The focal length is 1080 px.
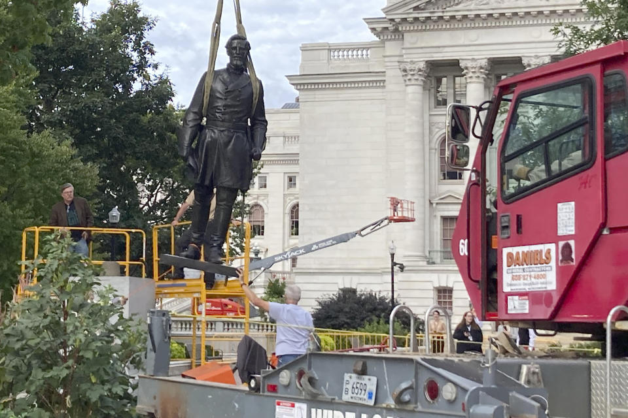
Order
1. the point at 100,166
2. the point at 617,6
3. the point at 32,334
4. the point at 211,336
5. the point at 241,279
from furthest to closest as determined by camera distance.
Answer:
the point at 100,166 → the point at 617,6 → the point at 211,336 → the point at 241,279 → the point at 32,334

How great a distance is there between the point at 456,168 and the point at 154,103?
3639 cm

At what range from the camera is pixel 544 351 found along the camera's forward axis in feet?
29.6

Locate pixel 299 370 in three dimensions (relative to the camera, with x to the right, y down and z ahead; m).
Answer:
(-0.11, 1.25, 8.36)

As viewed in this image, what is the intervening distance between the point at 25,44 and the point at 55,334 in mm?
9076

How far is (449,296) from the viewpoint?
67.9m

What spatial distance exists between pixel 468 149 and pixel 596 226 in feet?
6.07

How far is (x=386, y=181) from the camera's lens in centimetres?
7188

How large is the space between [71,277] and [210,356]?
4064mm

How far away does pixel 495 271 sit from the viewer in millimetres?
9305

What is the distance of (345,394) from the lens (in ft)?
26.0

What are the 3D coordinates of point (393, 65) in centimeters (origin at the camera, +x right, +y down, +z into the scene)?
(528, -954, 7194)

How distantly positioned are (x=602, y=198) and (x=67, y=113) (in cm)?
3711

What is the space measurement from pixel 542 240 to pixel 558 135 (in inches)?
34.3

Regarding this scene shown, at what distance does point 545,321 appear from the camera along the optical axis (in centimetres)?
852

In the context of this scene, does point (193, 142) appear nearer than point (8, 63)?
Yes

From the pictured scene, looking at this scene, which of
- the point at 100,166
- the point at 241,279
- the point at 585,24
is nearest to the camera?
the point at 241,279

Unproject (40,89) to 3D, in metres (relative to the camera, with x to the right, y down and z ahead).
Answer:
(-11.07, -4.83, 43.78)

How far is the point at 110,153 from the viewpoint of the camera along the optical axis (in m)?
44.7

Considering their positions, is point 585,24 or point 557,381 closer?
point 557,381

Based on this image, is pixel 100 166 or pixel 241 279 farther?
pixel 100 166

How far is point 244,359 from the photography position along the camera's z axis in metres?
10.7

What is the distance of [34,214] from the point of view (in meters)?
29.9
